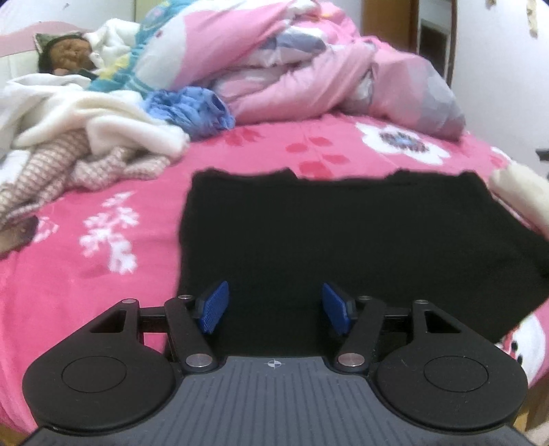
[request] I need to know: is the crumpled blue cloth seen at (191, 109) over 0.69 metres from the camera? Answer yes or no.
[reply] no
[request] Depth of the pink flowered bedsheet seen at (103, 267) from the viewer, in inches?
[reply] I'd say 7 inches.
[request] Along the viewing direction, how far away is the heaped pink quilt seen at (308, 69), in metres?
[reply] Close to 0.59 metres.
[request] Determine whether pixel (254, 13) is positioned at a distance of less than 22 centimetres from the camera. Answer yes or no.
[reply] no
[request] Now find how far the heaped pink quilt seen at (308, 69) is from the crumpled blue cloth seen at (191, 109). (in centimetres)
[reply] I get 33 centimetres.
